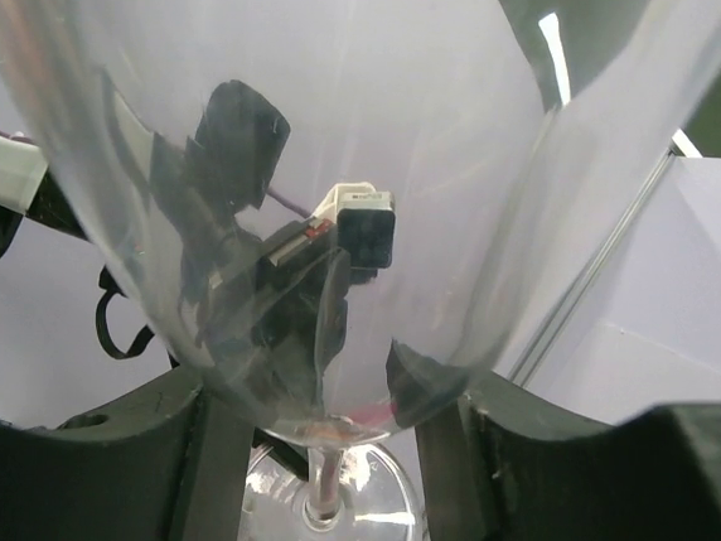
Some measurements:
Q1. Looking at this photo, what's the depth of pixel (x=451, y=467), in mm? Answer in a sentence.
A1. Seen from the camera, pixel (x=451, y=467) lies at a depth of 91mm.

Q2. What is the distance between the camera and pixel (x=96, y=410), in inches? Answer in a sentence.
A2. Seen from the camera, pixel (x=96, y=410) lies at a depth of 3.1in.

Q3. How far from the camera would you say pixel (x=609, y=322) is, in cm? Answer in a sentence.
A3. The estimated depth of pixel (x=609, y=322) from the camera is 89.4cm.

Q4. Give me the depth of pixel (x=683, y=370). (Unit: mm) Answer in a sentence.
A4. The camera sees pixel (x=683, y=370) at a depth of 762mm.

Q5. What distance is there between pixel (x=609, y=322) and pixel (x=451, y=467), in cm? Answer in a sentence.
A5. distance from pixel (x=609, y=322) to pixel (x=451, y=467) is roughly 91.0cm

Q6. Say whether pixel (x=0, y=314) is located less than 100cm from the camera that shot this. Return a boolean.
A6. True

